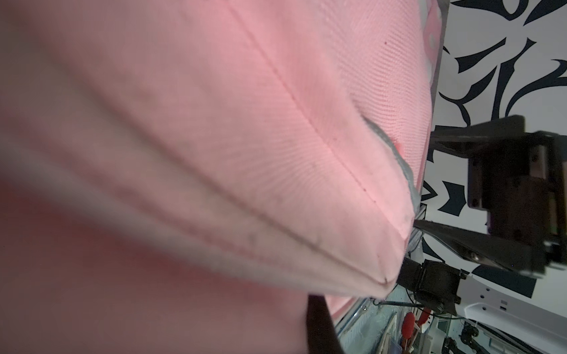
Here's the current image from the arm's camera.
**Depth to the surface at (500, 31), please. No need to be exact.**
Roughly 532 mm from the viewpoint.

**From this vantage point, how far off is the surface at (491, 255)? No need to be exact.**
That's 170 mm.

**Say the depth of the surface at (523, 292). No need to be exact.**
I'd estimate 631 mm.

**Straight-line distance, the surface at (330, 332) to the surface at (455, 5)? No need to be exact.**
Estimated: 859 mm.

**Seen from the camera, which is farther off, the surface at (317, 338) or the surface at (455, 5)?**
My answer is the surface at (455, 5).

**Which is closer to where the photo was taken from, the surface at (489, 92) or the surface at (330, 332)?**
The surface at (330, 332) is in front.

**Roughly how far is the surface at (523, 292) from the surface at (491, 255) in the actual scene? No need to be exact.**
Looks like 739 mm.

**What distance separates the surface at (500, 31) from the surface at (489, 92)? No need to be exact.**
approx 145 mm

